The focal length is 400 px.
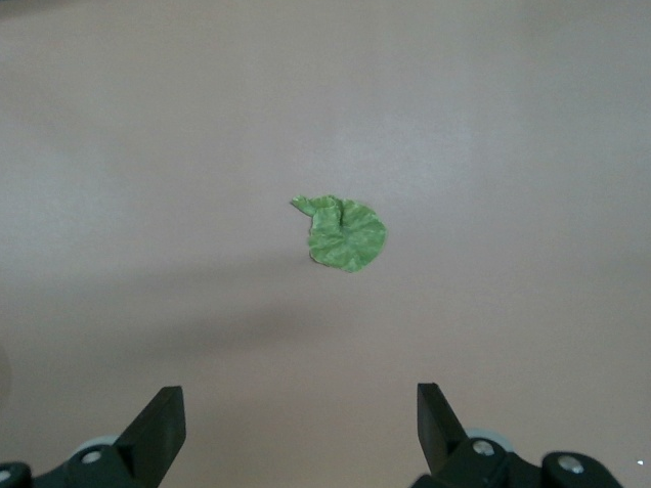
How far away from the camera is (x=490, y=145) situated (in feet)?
1.840

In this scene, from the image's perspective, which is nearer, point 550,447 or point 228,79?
point 228,79

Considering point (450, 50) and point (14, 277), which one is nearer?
point (450, 50)

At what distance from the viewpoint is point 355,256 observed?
1.889 ft

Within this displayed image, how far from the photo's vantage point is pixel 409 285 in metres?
0.581

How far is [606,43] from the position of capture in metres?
0.545

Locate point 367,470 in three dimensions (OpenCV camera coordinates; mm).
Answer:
(66, 350, 607)

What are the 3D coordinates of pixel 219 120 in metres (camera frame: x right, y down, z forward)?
(-0.150, -0.176, 0.563)

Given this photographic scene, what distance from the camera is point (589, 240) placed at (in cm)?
57.2

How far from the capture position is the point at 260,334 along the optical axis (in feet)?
1.937

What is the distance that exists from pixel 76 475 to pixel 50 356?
627 millimetres

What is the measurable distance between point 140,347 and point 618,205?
73.6 cm

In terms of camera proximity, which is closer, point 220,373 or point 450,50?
point 450,50

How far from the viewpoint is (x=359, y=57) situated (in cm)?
55.2

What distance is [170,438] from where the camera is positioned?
13.7cm

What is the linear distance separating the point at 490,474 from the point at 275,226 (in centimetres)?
50.2

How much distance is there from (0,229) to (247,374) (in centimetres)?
42.2

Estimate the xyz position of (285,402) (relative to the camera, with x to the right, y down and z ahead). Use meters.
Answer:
(-0.061, 0.241, 0.599)

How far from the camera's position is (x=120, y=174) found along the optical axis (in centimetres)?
57.2

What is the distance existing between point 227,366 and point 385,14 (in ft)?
1.822

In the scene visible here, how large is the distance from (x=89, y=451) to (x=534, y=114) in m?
0.625
